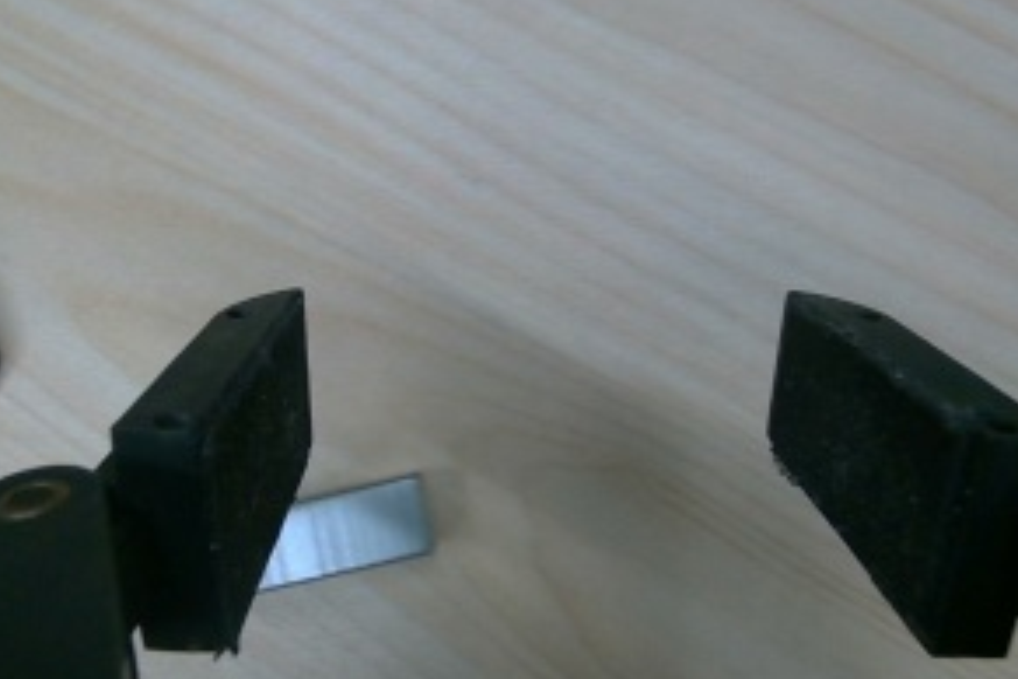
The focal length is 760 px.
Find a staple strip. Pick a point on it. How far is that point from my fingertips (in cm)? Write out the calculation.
Where the fingertips would meet: pixel (534, 337), depth ≈ 11.2 cm
Staple strip: pixel (348, 537), depth ≈ 12.1 cm
Forward = object depth − fingertip depth = 12.1 − 11.2 = 0.9 cm
Right of the fingertips ≈ -2.9 cm
Down from the fingertips ≈ 3.2 cm
Total distance = √(forward² + right² + down²) = √(0.9² + (-2.9)² + 3.2²) = 4.4 cm
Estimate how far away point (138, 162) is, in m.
0.142
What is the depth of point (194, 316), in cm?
13.7
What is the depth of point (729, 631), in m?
0.126
